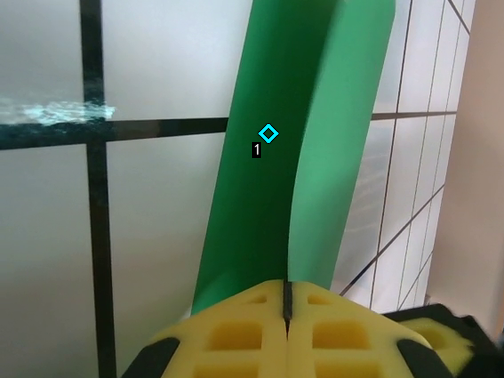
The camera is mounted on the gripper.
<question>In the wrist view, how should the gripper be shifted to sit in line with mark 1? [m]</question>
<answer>0.006 to the left / 0.035 up</answer>
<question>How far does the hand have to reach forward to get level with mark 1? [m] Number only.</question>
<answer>0.032</answer>
